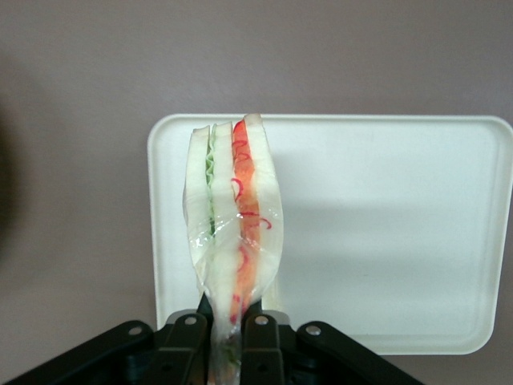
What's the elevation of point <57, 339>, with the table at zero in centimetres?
0.0 cm.
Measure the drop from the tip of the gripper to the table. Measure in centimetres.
17.8 cm.
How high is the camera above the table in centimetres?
33.1 cm.
